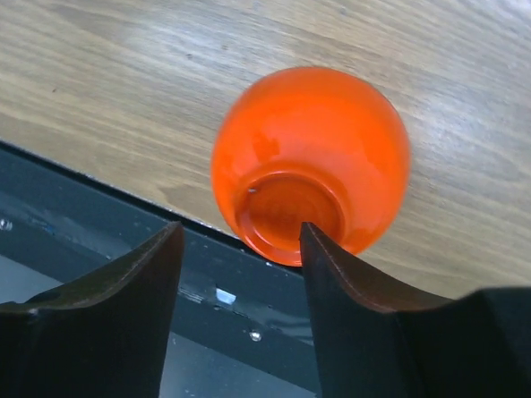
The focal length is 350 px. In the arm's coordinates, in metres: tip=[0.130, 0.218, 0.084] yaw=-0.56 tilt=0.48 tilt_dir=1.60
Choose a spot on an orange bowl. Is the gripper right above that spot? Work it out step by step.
Orange bowl: pixel (310, 160)
Spot straight below the gripper: (250, 213)
Gap right in the picture ≈ 0.025 m
Gap up in the picture ≈ 0.028 m
Picture right, in the arm's axes = (cos(yaw), sin(yaw)) = (cos(-0.56), sin(-0.56)) = (0.847, -0.531)
Picture up, in the arm's axes = (-sin(yaw), cos(yaw)) = (0.531, 0.847)
Move = gap right × picture right + gap up × picture up = 0.025 × (0.847, -0.531) + 0.028 × (0.531, 0.847) = (0.036, 0.010) m
New position = tip + move = (0.130, 0.218) + (0.036, 0.010) = (0.166, 0.228) m
Distance to move = √(0.036² + 0.010²) = 0.037 m
Lined up (within 0.02 m)? 0.037 ≥ 0.02, so no
